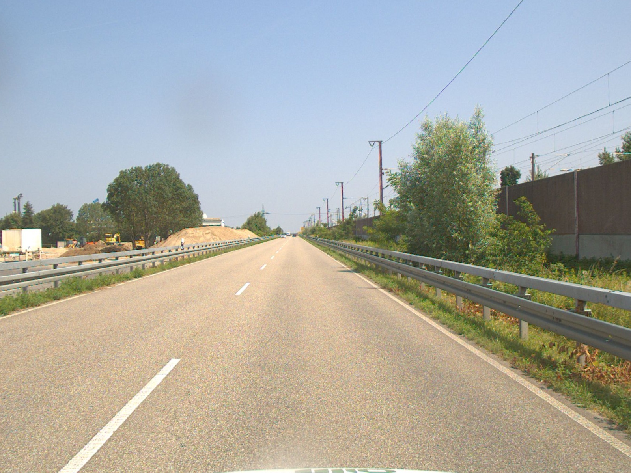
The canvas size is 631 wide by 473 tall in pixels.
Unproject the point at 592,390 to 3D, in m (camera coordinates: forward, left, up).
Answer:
(6.08, -2.63, -1.40)

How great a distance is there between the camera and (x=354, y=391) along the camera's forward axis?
6240 mm

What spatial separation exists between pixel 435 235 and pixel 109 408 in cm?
1959

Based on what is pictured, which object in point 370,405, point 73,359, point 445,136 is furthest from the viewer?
point 445,136

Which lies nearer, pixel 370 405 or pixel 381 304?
pixel 370 405

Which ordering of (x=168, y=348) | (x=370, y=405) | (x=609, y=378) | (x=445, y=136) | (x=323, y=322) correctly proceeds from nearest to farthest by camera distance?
(x=370, y=405) → (x=609, y=378) → (x=168, y=348) → (x=323, y=322) → (x=445, y=136)

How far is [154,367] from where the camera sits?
7.25 metres

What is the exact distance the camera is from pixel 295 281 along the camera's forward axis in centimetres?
1988

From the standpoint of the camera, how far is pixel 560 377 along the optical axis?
21.6 ft

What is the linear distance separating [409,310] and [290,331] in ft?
11.8

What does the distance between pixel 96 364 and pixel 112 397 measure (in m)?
1.67

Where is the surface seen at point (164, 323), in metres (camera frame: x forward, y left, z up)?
(10.72, 2.54, -1.40)

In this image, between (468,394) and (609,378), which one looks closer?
(468,394)

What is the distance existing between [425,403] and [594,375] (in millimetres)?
2493

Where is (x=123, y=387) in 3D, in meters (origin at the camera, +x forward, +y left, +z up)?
(6.30, 1.90, -1.42)

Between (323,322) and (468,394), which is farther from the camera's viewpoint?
(323,322)

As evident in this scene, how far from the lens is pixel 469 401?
5947mm

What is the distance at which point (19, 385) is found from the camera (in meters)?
6.35

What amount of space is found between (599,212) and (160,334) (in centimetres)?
1717

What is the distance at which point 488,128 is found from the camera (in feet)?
77.8

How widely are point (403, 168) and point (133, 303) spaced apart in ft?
47.5

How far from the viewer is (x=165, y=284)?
18.9 m

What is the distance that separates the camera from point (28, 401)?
580 cm
